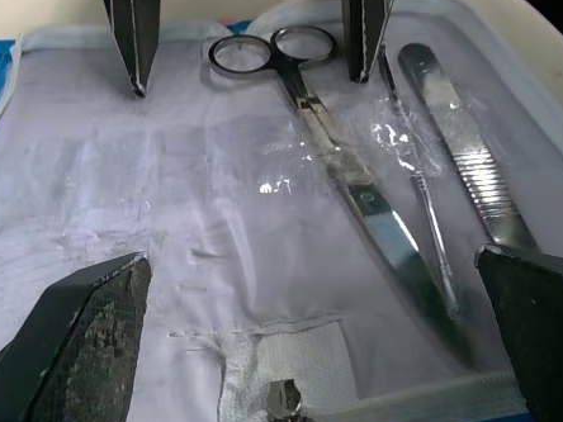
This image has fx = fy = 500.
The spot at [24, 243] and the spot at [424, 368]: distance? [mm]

about 95 millimeters

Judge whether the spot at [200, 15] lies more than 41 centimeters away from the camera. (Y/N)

N

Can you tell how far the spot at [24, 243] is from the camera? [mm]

about 120 millimeters

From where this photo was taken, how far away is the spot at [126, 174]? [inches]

about 5.3 inches

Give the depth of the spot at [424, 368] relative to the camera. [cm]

about 9.5 centimeters

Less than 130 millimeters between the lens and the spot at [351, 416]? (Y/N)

Y

